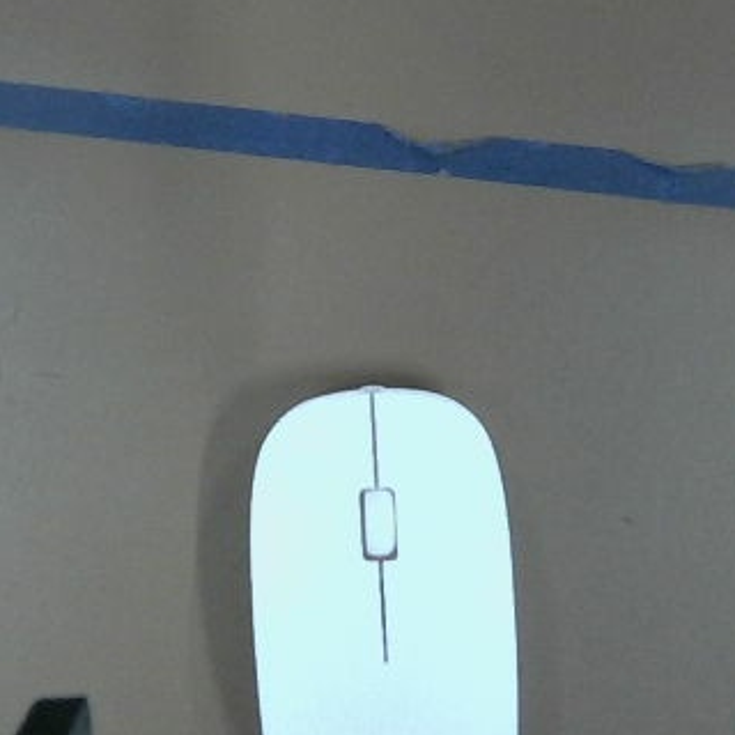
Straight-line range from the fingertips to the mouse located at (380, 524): 3 in.
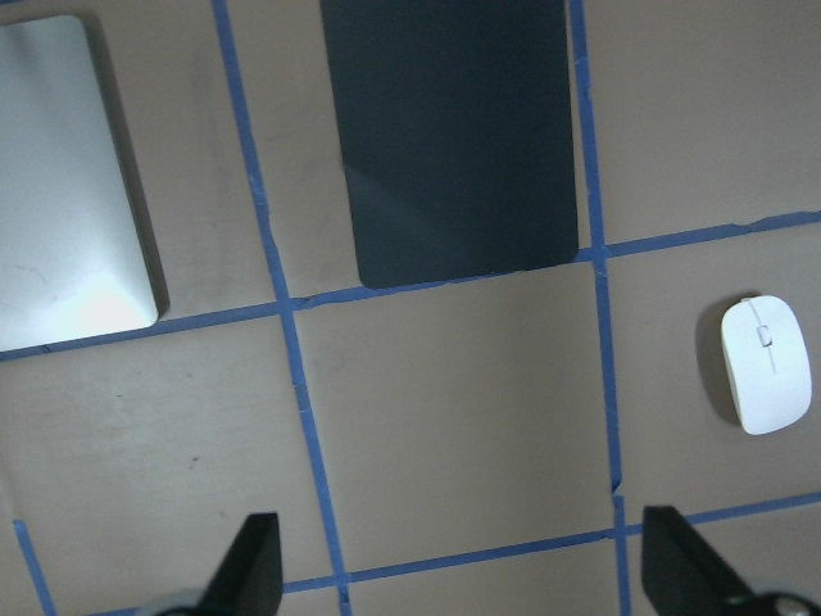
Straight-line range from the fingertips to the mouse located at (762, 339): 15 in.
